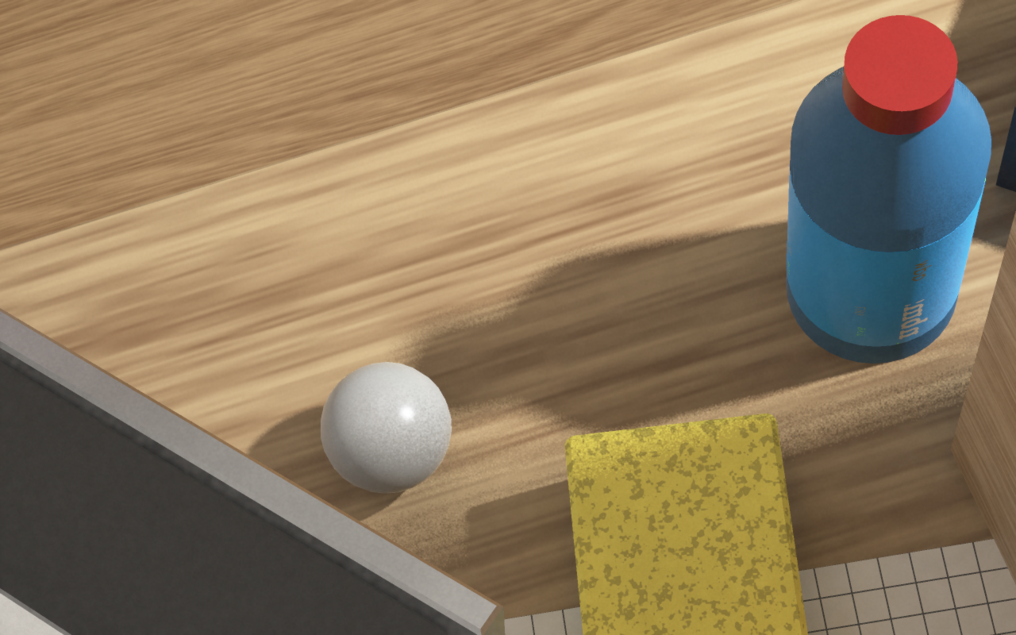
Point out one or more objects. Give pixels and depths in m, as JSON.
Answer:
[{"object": "bottle", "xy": [884, 194], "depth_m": 0.535}]

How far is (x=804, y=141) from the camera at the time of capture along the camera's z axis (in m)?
0.550

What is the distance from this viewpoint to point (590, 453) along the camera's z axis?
0.591m

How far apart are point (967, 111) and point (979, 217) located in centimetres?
11.9

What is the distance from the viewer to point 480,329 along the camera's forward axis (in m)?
0.657

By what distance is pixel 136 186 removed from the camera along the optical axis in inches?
61.82

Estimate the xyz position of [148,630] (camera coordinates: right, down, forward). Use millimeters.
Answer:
(-103, 89, 543)

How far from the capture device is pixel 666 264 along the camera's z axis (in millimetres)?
658

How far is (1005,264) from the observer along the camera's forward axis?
485 millimetres

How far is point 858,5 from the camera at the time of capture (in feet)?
2.263

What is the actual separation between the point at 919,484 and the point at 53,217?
3.565ft

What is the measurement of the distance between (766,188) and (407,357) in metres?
0.138

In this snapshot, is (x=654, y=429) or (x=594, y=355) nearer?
(x=654, y=429)

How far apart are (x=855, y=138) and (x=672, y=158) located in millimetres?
150

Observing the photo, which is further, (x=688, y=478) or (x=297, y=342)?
(x=297, y=342)

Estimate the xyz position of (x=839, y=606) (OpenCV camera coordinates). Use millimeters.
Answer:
(105, 91, 602)

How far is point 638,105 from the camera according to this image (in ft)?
2.245

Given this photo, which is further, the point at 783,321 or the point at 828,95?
the point at 783,321
